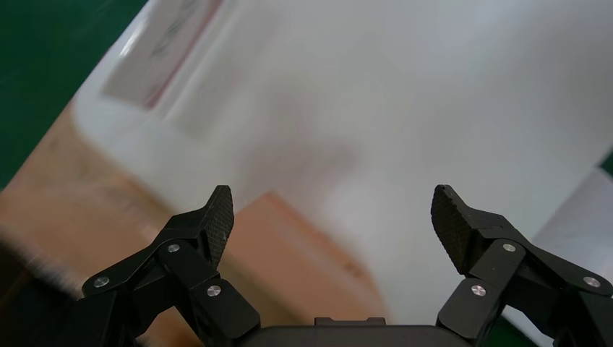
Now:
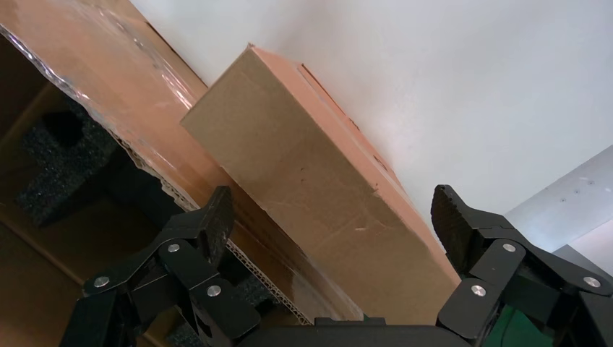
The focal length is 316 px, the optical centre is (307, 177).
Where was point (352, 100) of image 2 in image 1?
[309, 217]
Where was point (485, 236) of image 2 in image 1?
on the gripper
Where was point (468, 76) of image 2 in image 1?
[402, 179]
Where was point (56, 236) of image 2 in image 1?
out of view
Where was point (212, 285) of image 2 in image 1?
on the gripper
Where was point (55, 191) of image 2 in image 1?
out of view
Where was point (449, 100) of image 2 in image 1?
[393, 201]
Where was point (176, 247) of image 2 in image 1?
on the gripper
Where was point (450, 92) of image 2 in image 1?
[391, 194]
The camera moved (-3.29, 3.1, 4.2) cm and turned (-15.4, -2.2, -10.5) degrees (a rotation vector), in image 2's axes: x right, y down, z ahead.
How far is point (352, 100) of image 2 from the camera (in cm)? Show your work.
Same point in image 1: (309, 217)
Lens distortion: small
Corrected for the turn = (309, 217) rotated by (15.4, 2.2, 10.5) degrees = (322, 133)
Shift in y = 133 − 100 = 33 px
Pixels from centre = 133 − 177 = -44 px
Depth = (focal length × move down − pixels from centre × move ahead) / shift = (316 × 3.1 − (-44) × 4.2) / 33 = (979.6 − (-184.8)) / 33 = 1164.4 / 33 = 35.3 cm
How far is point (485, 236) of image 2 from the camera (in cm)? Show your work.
Same point in image 1: it moves with the camera, so can't triangulate
Estimated depth ≈ 11.3 cm
